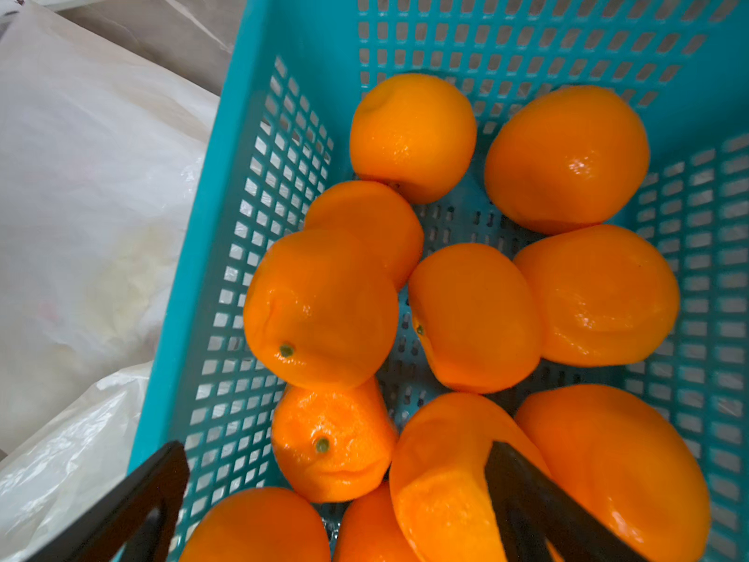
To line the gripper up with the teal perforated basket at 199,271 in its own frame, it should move 6.0 cm to the left and 3.0 cm up.
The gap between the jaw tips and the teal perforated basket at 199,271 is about 9.0 cm.
